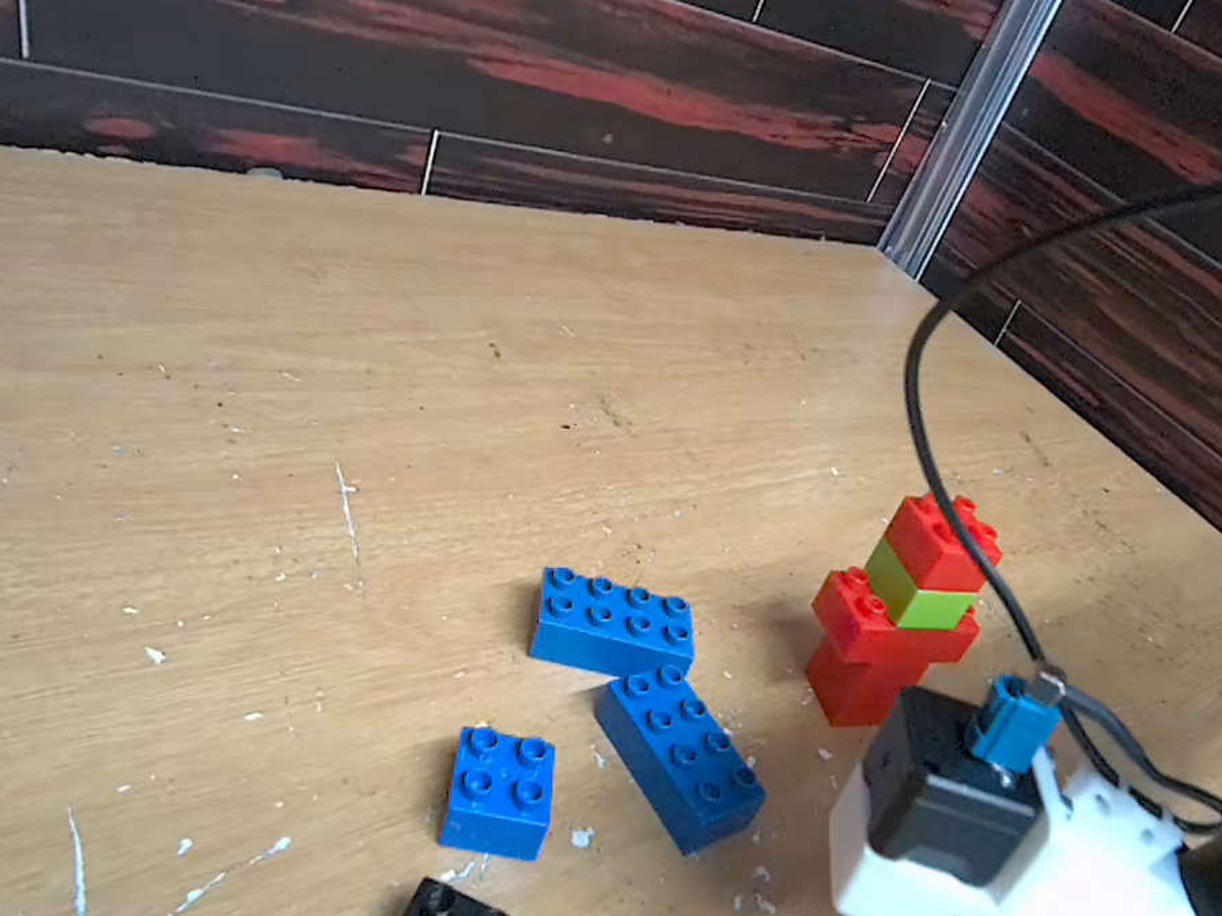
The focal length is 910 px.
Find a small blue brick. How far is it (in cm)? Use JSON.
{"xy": [687, 765], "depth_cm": 31.4}
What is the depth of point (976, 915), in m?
0.21
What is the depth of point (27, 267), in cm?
41.1
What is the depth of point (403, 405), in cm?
44.0
